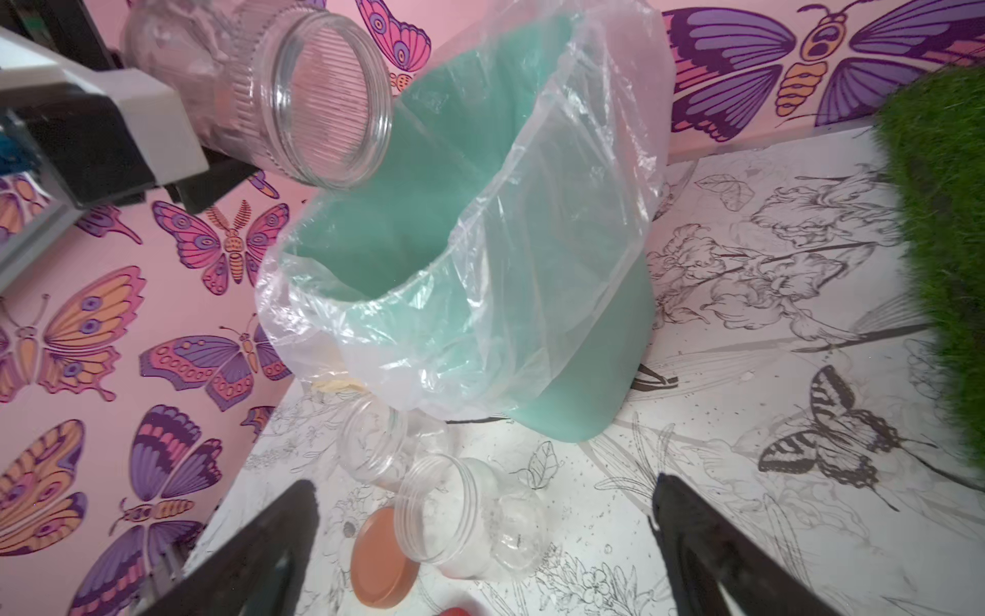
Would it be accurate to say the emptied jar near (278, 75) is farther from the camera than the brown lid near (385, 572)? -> No.
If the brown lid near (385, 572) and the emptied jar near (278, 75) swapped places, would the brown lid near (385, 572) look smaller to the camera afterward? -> No.
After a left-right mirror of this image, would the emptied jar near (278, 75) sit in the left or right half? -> Right.
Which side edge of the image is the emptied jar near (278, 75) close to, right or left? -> Left.
